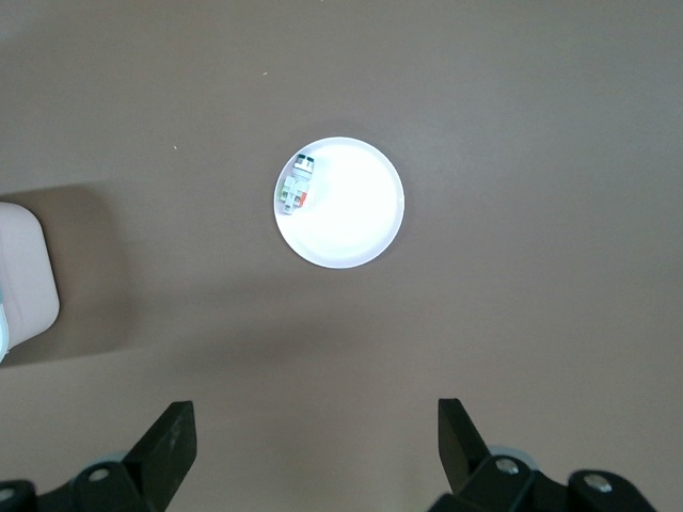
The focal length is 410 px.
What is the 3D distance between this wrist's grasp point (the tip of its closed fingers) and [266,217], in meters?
0.469

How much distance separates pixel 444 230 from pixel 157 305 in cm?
44.4

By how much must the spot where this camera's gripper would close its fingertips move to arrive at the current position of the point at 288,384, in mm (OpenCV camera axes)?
(-74, 135, 470)

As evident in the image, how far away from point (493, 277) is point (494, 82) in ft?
0.913

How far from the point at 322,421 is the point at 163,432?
552mm

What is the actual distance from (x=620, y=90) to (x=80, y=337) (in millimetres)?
874

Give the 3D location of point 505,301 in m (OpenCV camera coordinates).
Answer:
(0.240, 0.065, 0.613)

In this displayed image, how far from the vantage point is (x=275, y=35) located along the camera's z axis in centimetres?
57.5

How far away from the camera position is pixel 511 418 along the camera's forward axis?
0.633 m

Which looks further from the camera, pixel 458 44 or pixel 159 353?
pixel 159 353

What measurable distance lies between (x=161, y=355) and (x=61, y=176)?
30.4 cm

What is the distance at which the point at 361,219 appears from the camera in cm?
60.1

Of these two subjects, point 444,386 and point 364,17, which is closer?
point 364,17

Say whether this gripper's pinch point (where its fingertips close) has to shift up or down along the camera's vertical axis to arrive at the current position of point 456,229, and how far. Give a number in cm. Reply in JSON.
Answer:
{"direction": "up", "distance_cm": 10.0}

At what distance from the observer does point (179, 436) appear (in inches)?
5.34

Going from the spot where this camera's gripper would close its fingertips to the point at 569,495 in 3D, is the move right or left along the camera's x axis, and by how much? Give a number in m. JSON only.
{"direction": "right", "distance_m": 0.065}

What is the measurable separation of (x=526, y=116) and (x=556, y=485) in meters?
0.580

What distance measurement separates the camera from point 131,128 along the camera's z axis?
1.947 ft

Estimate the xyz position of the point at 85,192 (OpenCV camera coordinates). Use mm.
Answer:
(-381, -96, 605)

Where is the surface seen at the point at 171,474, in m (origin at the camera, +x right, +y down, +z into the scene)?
(-0.054, 0.068, 0.129)

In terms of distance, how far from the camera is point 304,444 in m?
0.644

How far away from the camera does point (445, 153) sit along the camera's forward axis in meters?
0.590

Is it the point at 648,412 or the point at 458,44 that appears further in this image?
the point at 648,412

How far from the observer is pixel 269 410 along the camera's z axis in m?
0.639

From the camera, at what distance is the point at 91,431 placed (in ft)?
2.127
